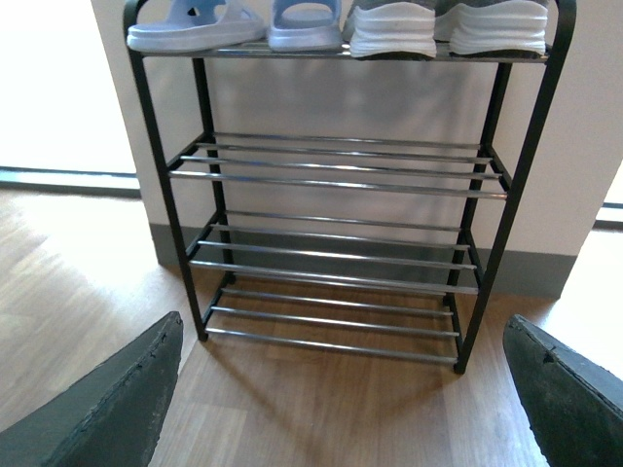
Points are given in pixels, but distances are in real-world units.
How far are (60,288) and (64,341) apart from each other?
0.21 metres

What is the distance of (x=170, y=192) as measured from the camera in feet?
1.94

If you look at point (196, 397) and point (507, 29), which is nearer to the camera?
point (507, 29)

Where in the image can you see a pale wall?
(370, 108)

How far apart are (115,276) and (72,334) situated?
20.7 cm

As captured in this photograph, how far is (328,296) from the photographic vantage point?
0.87m

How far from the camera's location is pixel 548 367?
3.21 inches

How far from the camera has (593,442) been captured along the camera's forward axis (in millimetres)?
71

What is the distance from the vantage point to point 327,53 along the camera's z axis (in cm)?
43.4

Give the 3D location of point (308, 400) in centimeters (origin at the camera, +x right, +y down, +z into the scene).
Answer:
(-0.6, 27.6, 65.8)

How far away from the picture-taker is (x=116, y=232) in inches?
46.00

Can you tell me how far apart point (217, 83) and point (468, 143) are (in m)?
0.46

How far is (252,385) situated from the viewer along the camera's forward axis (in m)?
0.68

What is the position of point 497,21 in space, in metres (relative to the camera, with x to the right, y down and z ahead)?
(0.173, -0.201, 0.357)

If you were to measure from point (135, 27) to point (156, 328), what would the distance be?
470 mm

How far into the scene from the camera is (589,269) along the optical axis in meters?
0.92

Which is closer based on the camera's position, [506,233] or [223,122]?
[506,233]

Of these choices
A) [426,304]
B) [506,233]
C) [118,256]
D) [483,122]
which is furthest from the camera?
[118,256]

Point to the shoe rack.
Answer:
(341,186)
